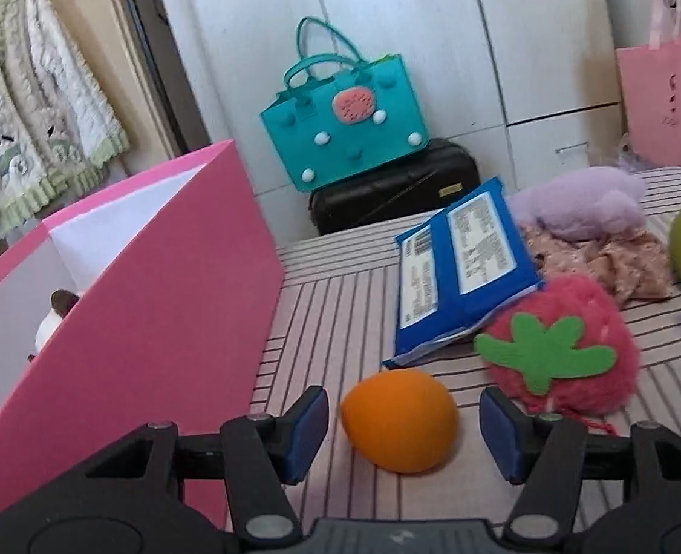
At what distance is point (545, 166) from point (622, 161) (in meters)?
0.208

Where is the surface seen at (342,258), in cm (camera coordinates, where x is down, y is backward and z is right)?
(-1.4, -34.2, 0.1)

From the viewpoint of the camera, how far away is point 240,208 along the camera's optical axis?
0.929 feet

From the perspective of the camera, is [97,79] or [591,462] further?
[97,79]

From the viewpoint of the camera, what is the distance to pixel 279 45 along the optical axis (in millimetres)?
932

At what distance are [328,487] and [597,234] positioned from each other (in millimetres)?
185

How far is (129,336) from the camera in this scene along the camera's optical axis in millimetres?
147

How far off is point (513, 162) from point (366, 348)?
0.986 metres

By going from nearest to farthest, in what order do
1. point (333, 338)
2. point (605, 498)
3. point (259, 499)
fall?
point (259, 499) < point (605, 498) < point (333, 338)

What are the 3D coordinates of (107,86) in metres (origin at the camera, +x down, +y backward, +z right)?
(-0.515, -1.037, -0.651)

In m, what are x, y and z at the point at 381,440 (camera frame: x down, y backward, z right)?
(0.059, -0.157, 0.014)

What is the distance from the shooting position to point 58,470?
98 mm

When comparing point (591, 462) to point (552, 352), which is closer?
point (591, 462)

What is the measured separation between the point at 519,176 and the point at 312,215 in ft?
1.836

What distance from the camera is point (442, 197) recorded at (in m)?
0.882

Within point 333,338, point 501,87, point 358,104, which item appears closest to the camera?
point 333,338

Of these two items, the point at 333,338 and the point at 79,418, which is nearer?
the point at 79,418

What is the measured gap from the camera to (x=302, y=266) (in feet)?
1.151

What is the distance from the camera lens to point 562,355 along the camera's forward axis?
0.500 ft

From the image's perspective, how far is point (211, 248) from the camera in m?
0.230

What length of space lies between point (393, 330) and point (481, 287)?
6.1 cm

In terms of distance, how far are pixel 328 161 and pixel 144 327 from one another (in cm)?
77.5

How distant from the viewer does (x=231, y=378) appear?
0.219 meters
